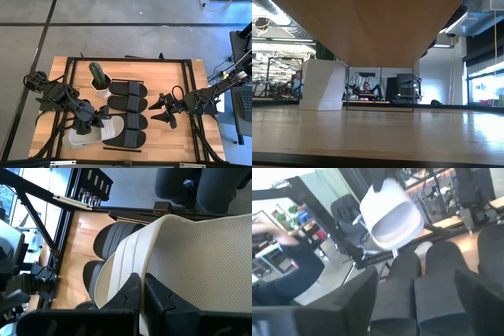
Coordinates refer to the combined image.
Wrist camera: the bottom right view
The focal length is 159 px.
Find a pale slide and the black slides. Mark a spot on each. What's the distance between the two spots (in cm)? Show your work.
Pale slide: at (391, 216), depth: about 30.3 cm
Black slides: at (441, 293), depth: about 20.2 cm
Gap across the image: about 13.7 cm
Depth gap = 30.3 - 20.2 = 10.1 cm
Straight-line distance = sqrt(gap across the image^2 + depth gap^2) = sqrt(13.7^2 + 10.1^2) = 17.0 cm
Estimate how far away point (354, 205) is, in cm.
231.4
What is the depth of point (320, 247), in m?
3.75
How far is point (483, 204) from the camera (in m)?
0.58
